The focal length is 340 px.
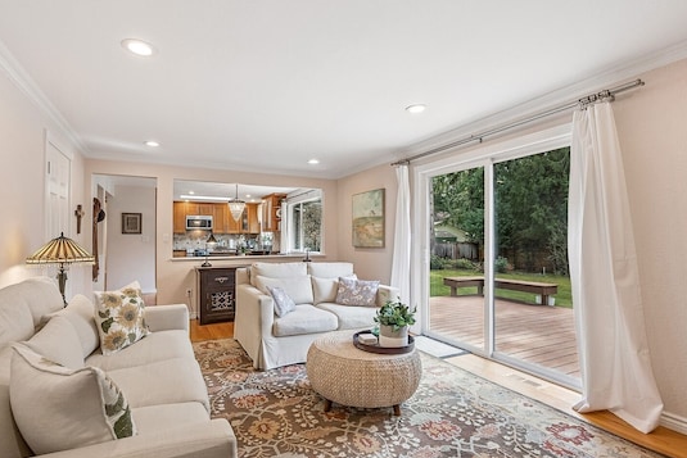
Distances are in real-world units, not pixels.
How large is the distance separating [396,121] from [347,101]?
699 millimetres

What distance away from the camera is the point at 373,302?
3.78m

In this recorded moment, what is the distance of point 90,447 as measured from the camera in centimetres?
90

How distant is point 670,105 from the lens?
7.47 feet

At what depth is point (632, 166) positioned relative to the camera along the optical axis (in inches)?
96.0

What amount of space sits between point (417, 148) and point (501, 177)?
3.78ft

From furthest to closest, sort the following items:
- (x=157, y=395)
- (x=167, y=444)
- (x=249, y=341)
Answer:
(x=249, y=341)
(x=157, y=395)
(x=167, y=444)

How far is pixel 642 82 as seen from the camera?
2368mm

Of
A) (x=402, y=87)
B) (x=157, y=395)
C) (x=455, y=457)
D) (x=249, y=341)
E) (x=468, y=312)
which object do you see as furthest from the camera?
(x=468, y=312)

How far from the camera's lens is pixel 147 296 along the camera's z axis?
22.9 ft

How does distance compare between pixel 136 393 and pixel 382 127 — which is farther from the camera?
pixel 382 127

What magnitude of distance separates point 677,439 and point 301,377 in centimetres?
253

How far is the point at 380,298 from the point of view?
3.79 m

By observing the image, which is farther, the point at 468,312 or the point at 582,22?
the point at 468,312

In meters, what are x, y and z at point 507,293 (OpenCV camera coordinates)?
(1.62, 0.64, 3.44)

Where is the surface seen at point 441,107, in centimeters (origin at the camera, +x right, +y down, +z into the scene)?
(85, -107, 308)

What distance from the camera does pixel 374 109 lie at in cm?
310

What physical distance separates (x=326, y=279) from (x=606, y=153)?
2.82 meters

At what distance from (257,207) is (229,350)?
525cm

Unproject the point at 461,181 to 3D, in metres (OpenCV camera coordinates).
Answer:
(1.32, -0.53, 3.91)

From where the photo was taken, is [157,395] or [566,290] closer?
[157,395]

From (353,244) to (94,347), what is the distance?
381cm

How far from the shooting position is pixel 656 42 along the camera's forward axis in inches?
85.7
